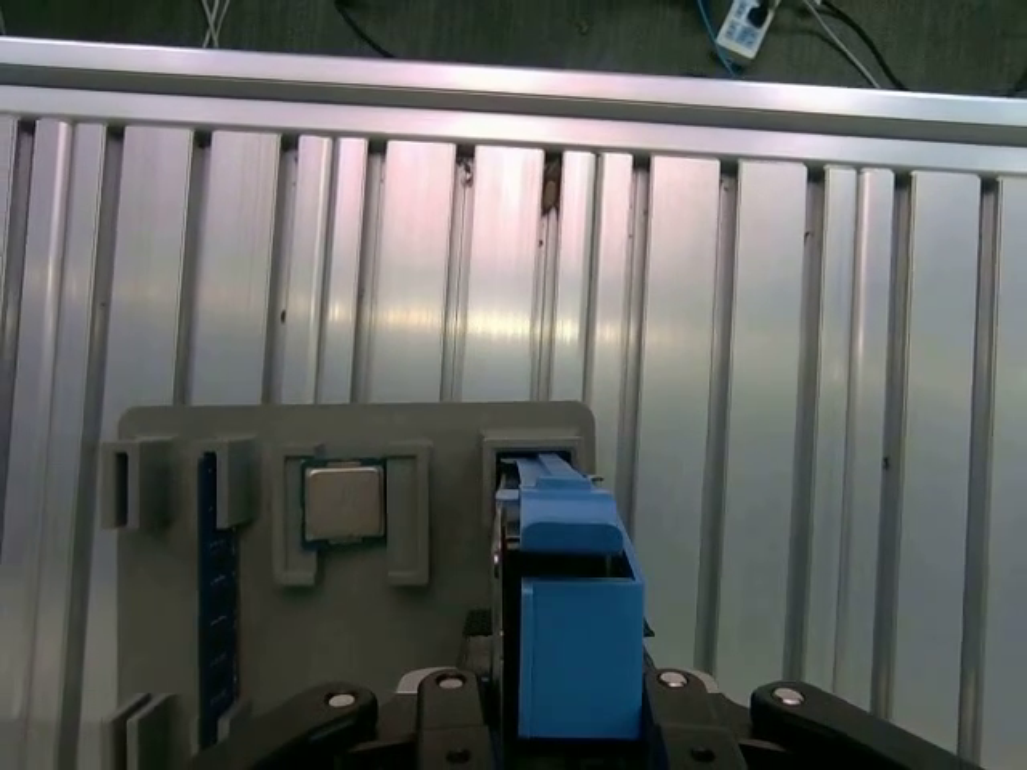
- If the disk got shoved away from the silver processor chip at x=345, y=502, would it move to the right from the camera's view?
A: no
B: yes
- B: yes
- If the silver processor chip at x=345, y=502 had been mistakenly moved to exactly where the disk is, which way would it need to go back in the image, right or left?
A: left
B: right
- A: left
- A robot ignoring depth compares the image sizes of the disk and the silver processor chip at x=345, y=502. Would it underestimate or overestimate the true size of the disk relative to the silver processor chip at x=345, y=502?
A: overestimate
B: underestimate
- A: overestimate
